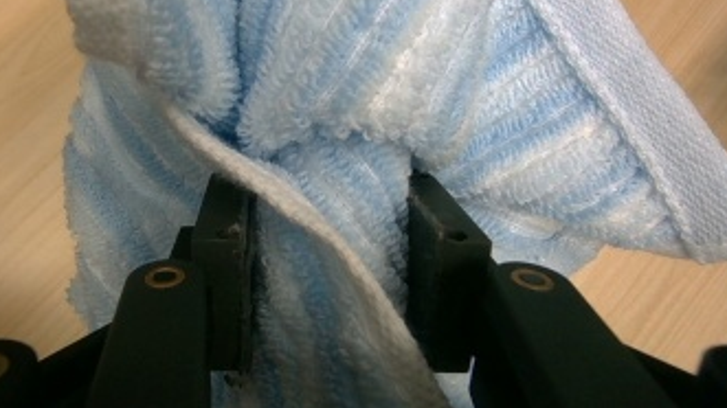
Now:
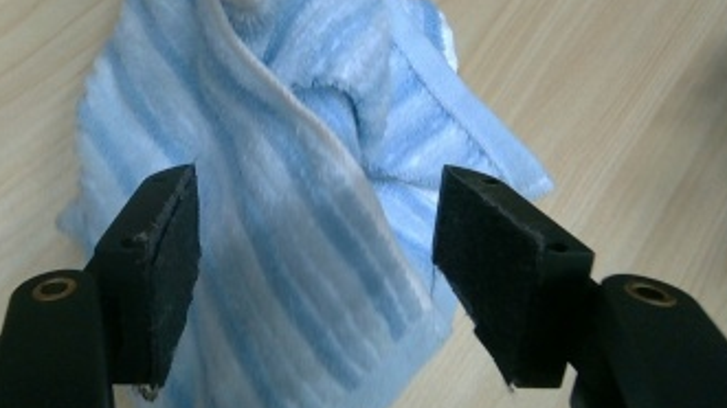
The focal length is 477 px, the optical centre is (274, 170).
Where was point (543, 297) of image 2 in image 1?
on the gripper
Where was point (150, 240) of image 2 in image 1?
on the gripper
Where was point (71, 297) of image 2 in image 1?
on the gripper
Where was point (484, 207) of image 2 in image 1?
on the gripper
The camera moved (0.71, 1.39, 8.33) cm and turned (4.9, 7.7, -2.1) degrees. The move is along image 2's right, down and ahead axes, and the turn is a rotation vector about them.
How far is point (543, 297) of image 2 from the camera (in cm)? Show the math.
Match in image 1: it moves with the camera, so can't triangulate
Depth: about 7.0 cm
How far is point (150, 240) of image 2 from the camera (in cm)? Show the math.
Match in image 1: it moves with the camera, so can't triangulate
Depth: about 7.4 cm
